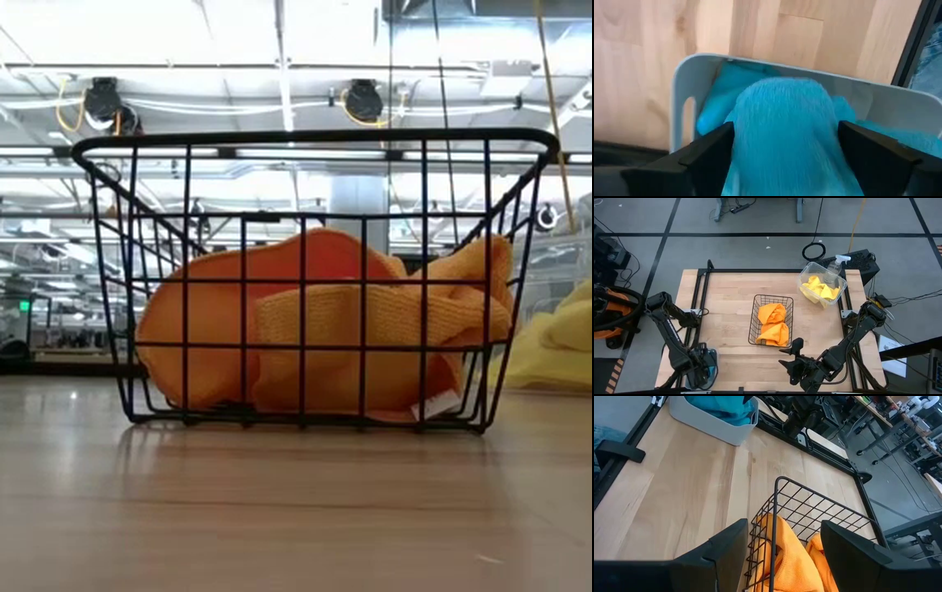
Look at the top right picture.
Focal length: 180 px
In 3D, how far are the fingertips from the top teal towel at (783, 108)? Tell me briefly.
The distance from the fingertips to the top teal towel at (783, 108) is 0.7 in.

